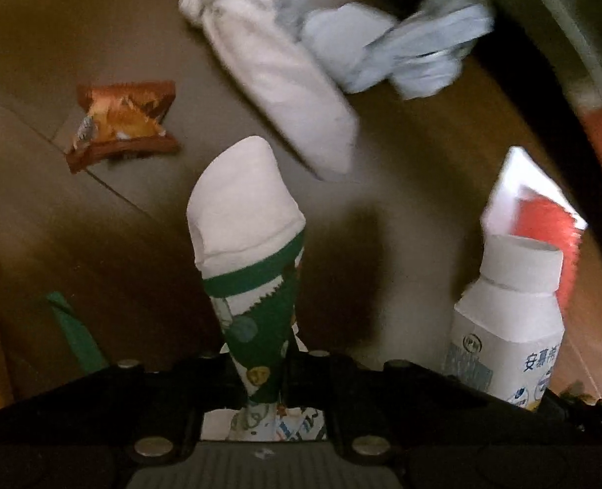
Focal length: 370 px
From the lens, point (94, 338) is about 21.0 cm away.
From the lens, point (367, 200) is about 23.3 cm away.
From the lens, the knotted white sock at (277, 73) is about 18.0 cm away.
From the lens, point (239, 295) is about 9.5 cm away.
From the lens, the Christmas-tree sock at (250, 256) is about 9.5 cm away.
